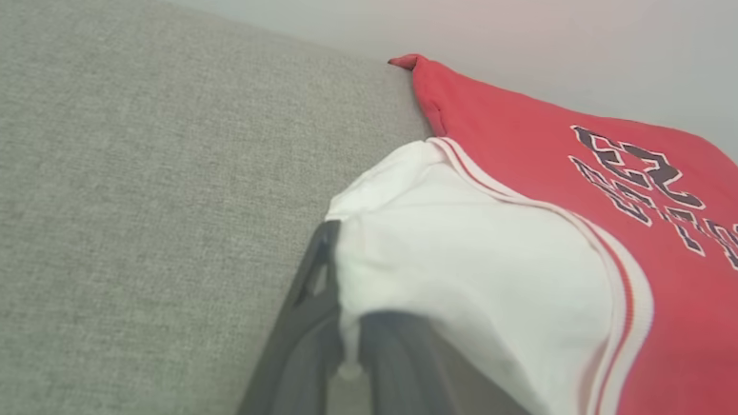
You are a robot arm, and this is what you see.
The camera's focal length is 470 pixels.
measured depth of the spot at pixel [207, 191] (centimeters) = 18
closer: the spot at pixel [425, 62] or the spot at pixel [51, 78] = spot at pixel [51, 78]
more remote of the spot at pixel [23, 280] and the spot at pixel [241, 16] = spot at pixel [241, 16]
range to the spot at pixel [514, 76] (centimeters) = 53
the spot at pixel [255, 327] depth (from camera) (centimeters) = 15
